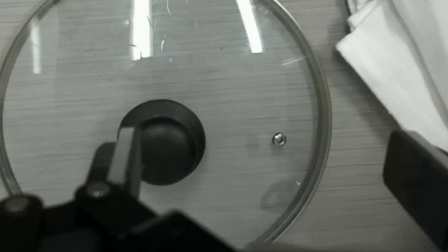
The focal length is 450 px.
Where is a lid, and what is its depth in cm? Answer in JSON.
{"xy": [159, 30], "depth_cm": 32.2}
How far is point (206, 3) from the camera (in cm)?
31.7
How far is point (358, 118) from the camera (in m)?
0.335
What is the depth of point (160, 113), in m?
0.291
